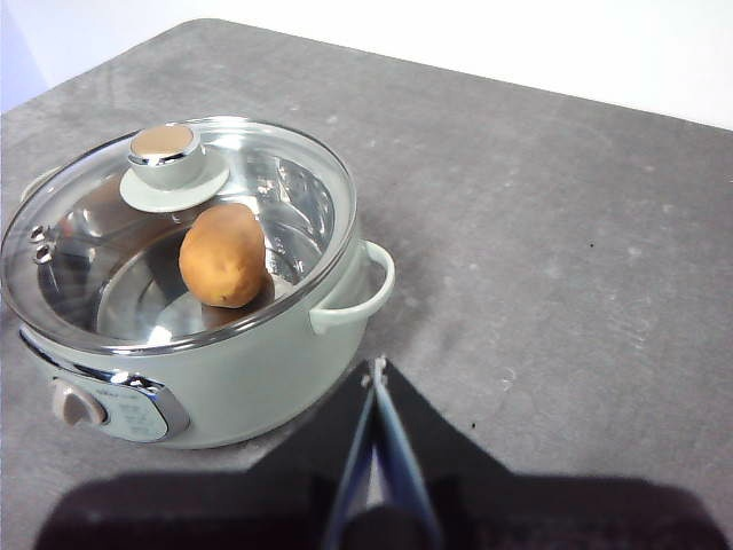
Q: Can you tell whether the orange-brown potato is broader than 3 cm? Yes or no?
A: yes
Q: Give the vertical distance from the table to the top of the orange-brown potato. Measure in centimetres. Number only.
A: 10.9
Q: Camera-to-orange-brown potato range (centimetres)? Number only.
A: 38.1
